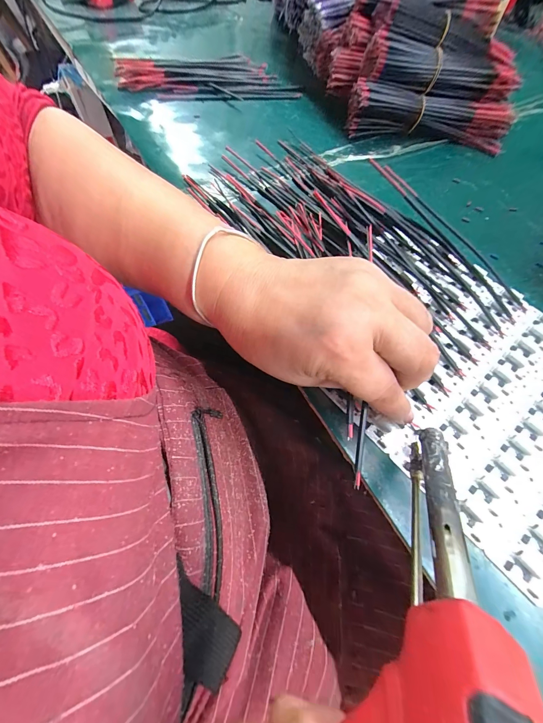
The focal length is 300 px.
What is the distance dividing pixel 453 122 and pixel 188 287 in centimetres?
41.6

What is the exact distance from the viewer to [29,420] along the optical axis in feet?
0.331

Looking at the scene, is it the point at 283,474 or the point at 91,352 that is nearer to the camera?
the point at 91,352

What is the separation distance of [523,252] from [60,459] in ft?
1.318

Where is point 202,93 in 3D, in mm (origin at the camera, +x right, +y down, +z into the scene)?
(-93, -361, 407)

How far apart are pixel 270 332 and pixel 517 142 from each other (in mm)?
483

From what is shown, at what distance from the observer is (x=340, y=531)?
28.6 cm

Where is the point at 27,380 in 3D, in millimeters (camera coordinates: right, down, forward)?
(-87, 7, 108)

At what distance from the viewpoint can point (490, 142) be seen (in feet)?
1.255

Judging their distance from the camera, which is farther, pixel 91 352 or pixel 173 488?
pixel 173 488

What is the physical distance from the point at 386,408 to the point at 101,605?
152mm

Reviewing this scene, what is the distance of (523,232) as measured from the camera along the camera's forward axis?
1.030 ft

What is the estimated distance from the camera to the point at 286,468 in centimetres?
30.2

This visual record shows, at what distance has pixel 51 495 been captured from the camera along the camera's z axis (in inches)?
3.97

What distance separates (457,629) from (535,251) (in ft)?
1.159

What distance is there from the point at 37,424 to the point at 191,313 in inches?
4.56

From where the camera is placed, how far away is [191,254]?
7.20 inches

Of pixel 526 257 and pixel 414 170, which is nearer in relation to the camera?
pixel 526 257

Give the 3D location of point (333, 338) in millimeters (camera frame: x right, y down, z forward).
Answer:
(30, -11, 145)

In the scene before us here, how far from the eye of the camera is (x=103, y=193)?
19.9 cm

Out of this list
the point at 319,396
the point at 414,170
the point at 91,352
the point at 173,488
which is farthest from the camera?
the point at 414,170

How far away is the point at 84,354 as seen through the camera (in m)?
0.124

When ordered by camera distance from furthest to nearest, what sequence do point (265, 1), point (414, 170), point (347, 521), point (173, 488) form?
point (265, 1) > point (414, 170) > point (347, 521) > point (173, 488)
